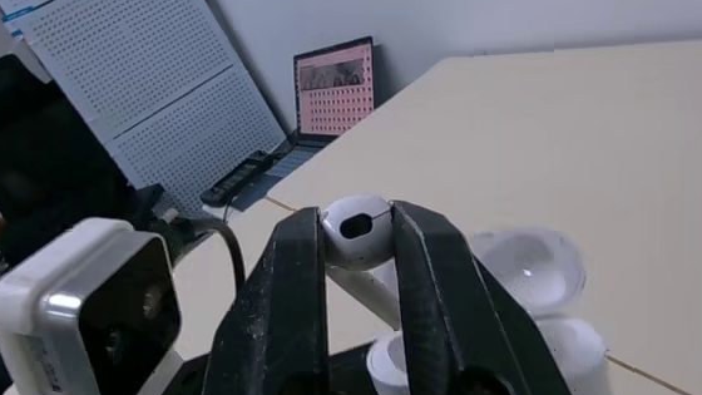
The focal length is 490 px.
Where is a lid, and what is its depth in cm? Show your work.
Position in the image: (534, 263)
Edge pixels: (506, 230), (571, 300)
Apparent size = sqrt((571 - 506)^2 + (300 - 230)^2) = 96 px
Actual size: about 2.0 cm
Depth = focal length * actual size / apparent size = 490 * 2.0 / 96 = 10.2 cm
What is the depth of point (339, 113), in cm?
104.7
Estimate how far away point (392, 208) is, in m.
0.10
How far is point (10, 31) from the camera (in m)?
1.16
